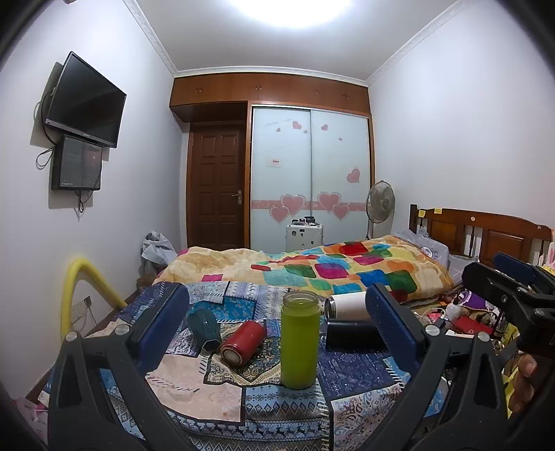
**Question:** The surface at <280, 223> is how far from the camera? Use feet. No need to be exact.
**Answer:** Roughly 8 ft

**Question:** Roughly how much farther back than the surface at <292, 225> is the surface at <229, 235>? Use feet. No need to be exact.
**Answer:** Roughly 3 ft

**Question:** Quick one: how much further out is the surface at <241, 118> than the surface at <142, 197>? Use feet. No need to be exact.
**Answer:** Roughly 3 ft

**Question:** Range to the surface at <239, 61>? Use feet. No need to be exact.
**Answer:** Roughly 6 ft

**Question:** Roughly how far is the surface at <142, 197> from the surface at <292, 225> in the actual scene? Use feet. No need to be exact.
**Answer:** Roughly 5 ft

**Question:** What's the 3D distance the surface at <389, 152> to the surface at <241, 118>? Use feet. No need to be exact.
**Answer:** Roughly 6 ft

